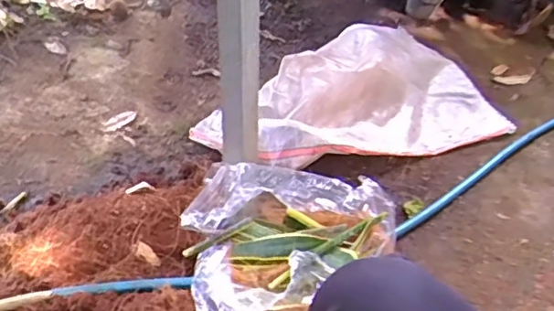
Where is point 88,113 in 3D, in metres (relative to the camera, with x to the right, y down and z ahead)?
(-0.431, -0.095, 1.337)

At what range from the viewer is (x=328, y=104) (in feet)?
4.159

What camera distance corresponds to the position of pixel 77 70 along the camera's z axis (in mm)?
1468

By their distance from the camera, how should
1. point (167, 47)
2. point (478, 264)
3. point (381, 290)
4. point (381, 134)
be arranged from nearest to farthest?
point (381, 290)
point (478, 264)
point (381, 134)
point (167, 47)

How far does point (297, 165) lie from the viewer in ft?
4.002

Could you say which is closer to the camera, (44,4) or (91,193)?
(91,193)

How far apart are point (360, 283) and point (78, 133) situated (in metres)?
0.969

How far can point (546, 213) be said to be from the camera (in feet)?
4.081

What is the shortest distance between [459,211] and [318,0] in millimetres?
988

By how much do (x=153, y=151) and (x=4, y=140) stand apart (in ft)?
1.036

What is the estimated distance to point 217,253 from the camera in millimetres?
964

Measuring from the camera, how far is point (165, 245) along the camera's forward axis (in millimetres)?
1011

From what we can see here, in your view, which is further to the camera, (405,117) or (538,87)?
(538,87)

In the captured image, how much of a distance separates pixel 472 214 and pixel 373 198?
0.404m

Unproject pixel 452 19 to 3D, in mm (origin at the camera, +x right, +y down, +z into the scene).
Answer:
(568, -441, 1901)

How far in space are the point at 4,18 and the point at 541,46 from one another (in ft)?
5.230

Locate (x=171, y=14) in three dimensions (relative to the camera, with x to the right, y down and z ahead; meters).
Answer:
(-0.302, -0.404, 1.675)

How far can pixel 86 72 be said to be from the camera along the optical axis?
1.460m

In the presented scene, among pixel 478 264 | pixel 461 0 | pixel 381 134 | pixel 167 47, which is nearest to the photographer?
pixel 478 264

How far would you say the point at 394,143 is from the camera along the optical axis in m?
1.327

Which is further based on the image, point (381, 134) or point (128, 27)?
point (128, 27)

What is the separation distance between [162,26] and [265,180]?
87.4 centimetres

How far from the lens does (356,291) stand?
449 millimetres
